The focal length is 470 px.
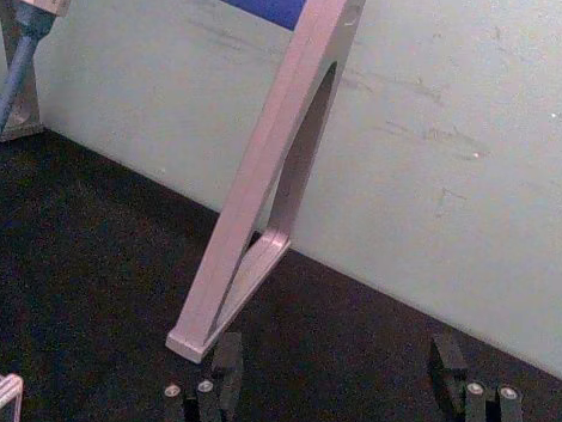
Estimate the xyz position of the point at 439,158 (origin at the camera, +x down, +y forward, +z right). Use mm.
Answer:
(-44, 384, 133)

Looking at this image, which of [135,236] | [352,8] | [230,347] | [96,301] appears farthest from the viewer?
[135,236]

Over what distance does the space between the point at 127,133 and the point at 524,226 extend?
0.38m

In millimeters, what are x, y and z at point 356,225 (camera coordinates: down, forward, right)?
(13, 431, 70)

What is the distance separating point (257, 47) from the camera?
406 millimetres

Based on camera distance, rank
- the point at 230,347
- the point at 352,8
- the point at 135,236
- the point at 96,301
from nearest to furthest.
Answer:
the point at 230,347 → the point at 352,8 → the point at 96,301 → the point at 135,236

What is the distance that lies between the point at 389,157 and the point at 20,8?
0.28 m

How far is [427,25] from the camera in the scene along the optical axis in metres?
0.35

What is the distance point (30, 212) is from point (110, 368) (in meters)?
0.17

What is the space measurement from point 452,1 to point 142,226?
12.13 inches

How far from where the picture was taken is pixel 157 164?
485 millimetres

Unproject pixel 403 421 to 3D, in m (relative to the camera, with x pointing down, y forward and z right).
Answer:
(0.142, 0.315, 0.083)

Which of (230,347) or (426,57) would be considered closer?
(230,347)

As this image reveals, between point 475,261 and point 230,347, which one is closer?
point 230,347

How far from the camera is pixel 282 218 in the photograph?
411 millimetres

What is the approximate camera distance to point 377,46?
369mm

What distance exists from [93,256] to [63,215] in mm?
54

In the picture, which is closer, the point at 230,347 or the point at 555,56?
the point at 230,347

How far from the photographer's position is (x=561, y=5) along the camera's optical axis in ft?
1.04

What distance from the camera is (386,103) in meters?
0.38

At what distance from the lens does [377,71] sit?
37.6cm

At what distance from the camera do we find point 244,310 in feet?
1.19

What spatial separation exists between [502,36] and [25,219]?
387 millimetres
